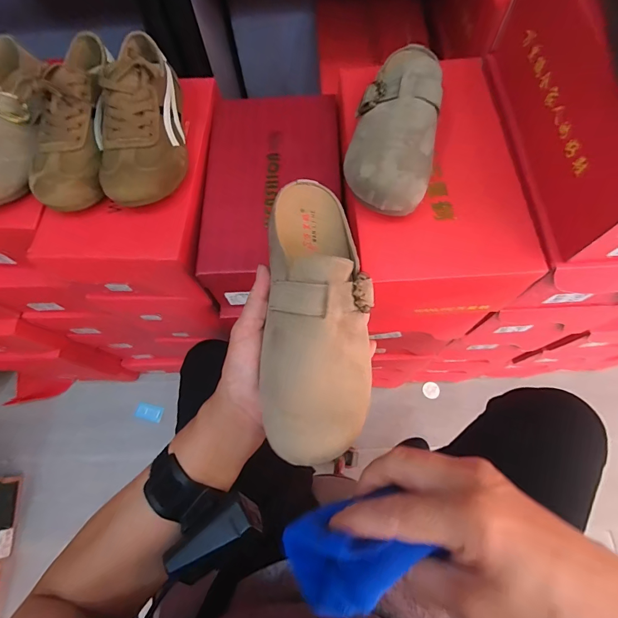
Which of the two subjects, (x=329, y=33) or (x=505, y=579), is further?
(x=329, y=33)

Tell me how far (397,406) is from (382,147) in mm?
791

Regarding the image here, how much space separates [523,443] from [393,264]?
1.111 ft

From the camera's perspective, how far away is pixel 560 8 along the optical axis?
34.1 centimetres

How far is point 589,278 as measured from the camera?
0.383 metres

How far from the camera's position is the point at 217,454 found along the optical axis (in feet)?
0.931

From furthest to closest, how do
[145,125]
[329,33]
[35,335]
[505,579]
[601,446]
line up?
1. [35,335]
2. [329,33]
3. [601,446]
4. [145,125]
5. [505,579]

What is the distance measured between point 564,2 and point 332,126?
26.5 cm

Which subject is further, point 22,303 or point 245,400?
point 22,303

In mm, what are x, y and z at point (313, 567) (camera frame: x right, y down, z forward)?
(2, 153, 209)

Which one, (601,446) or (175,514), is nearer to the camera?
(175,514)

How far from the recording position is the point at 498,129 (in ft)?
1.372

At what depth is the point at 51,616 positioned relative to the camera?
243 mm

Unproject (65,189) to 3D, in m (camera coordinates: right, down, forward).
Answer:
(-0.277, -0.136, 0.404)

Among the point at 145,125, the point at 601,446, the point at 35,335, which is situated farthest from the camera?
the point at 35,335

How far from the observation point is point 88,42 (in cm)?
45.6

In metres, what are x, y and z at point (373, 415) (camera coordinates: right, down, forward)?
(0.183, 0.298, 0.996)

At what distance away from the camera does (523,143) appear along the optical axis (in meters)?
0.402

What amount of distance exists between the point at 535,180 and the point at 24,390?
133.7cm

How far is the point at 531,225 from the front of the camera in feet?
1.211

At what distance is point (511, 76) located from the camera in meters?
0.447

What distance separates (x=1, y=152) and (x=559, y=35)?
61.8 cm

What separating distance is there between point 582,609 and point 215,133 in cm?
56.6
